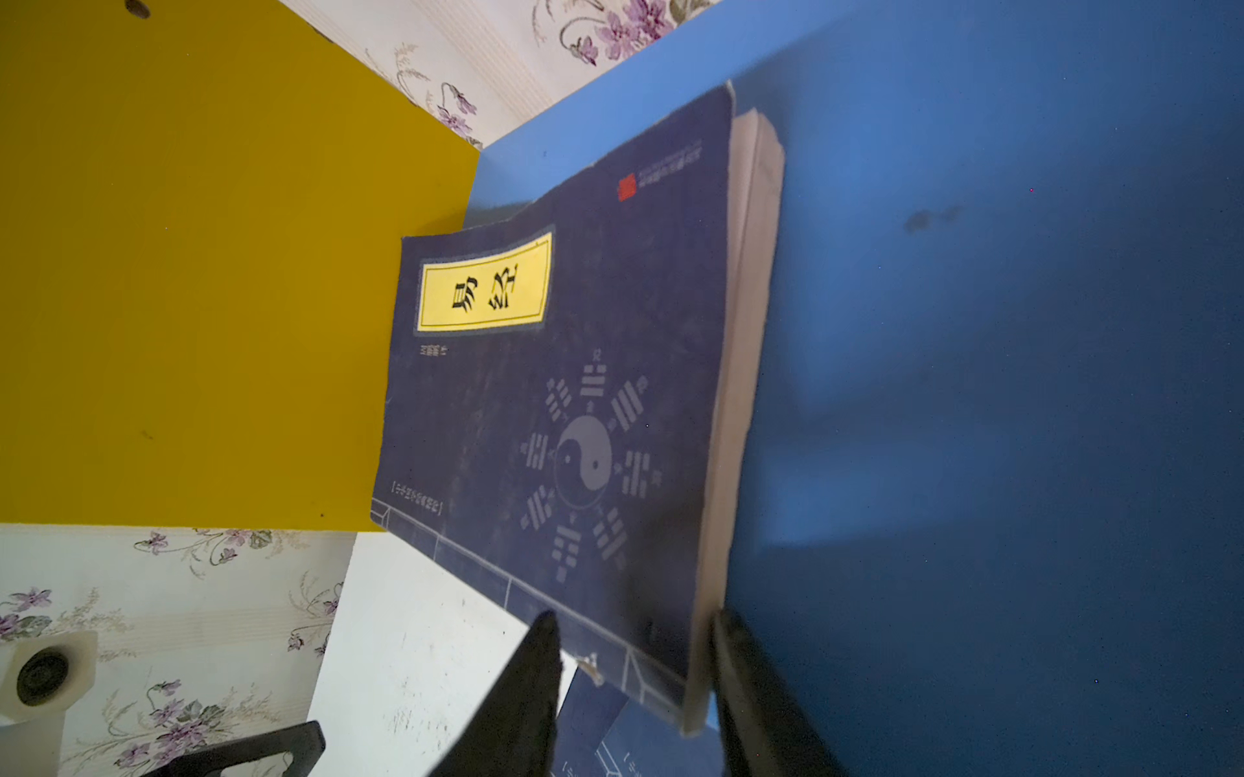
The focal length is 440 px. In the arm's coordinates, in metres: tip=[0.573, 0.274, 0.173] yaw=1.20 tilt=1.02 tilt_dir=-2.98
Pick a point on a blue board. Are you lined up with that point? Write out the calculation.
Blue board: pixel (987, 592)
Where the gripper would land if lowered vertically: (644, 629)
Offset right in the image ≈ 0.063 m
Offset up in the image ≈ 0.008 m
Image right, in the arm's axes = (cos(yaw), sin(yaw)) = (cos(1.20), sin(1.20)) = (0.362, 0.932)
Image up, in the arm's axes = (-sin(yaw), cos(yaw)) = (-0.932, 0.362)
Move = offset right · image right + offset up · image up = 0.063 · (0.362, 0.932) + 0.008 · (-0.932, 0.362) = (0.015, 0.062) m
Goal = tip + move = (0.573, 0.274) + (0.015, 0.062) = (0.588, 0.336) m
Length of the move = √(0.015² + 0.062²) = 0.064 m
Lined up (within 0.02 m)? 0.064 ≥ 0.02, so no
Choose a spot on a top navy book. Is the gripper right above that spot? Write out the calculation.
Top navy book: pixel (559, 311)
Where the gripper would land if lowered vertically: (644, 629)
Offset right in the image ≈ -0.027 m
Offset up in the image ≈ 0.082 m
Image right, in the arm's axes = (cos(yaw), sin(yaw)) = (cos(1.20), sin(1.20)) = (0.362, 0.932)
Image up, in the arm's axes = (-sin(yaw), cos(yaw)) = (-0.932, 0.362)
Move = offset right · image right + offset up · image up = -0.027 · (0.362, 0.932) + 0.082 · (-0.932, 0.362) = (-0.086, 0.005) m
Goal = tip + move = (0.573, 0.274) + (-0.086, 0.005) = (0.487, 0.279) m
Length of the move = √((-0.086)² + 0.005²) = 0.086 m
Lined up (within 0.02 m)? 0.086 ≥ 0.02, so no
